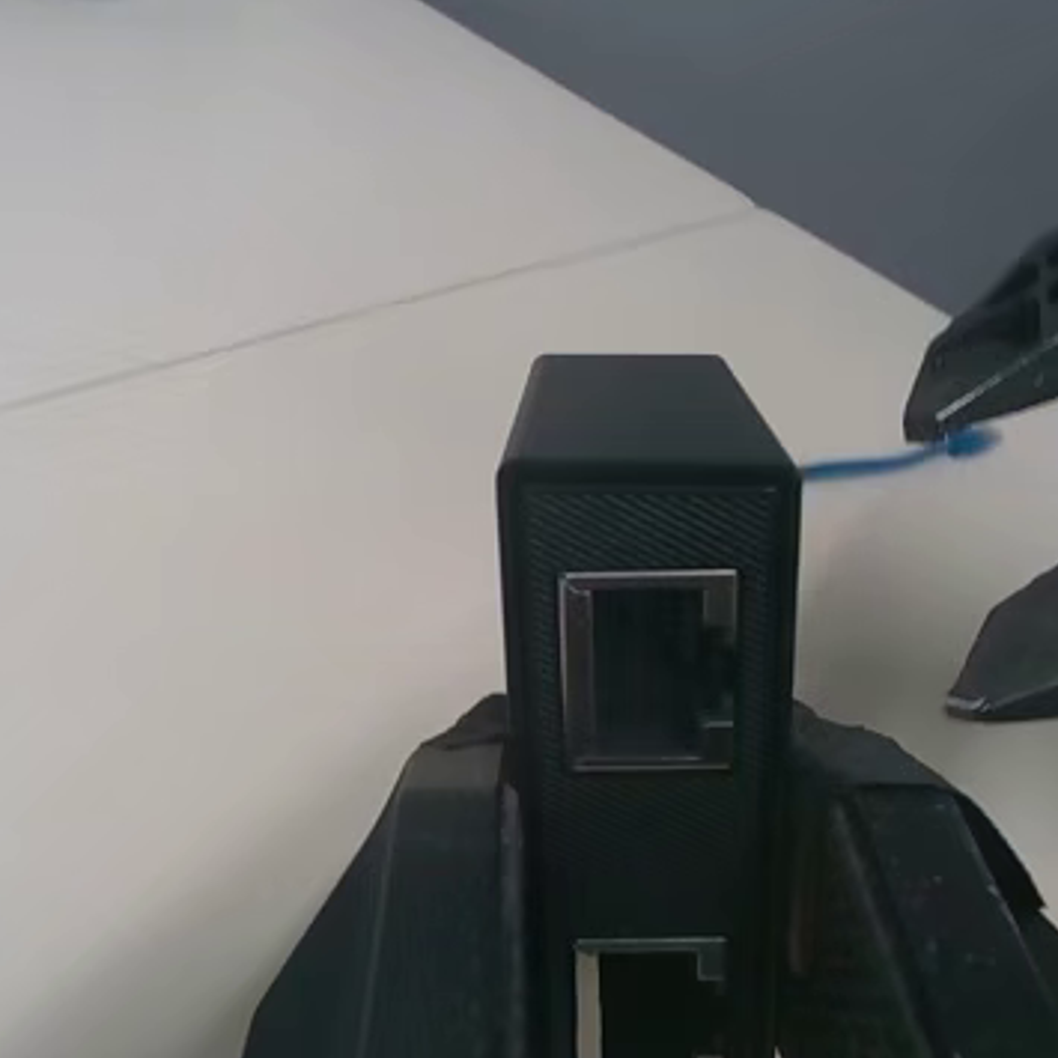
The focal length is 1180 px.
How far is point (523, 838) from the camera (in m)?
0.081
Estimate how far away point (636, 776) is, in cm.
7.9
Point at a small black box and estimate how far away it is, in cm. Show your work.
Position in the image: (645, 487)
Endpoints: (514, 756), (785, 756)
Apparent size = 785 − 514 = 271 px
Actual size ≈ 1.8 cm
Depth = focal length × actual size / apparent size = 1180 × 1.8 / 271 = 7.8 cm
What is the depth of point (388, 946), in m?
0.064
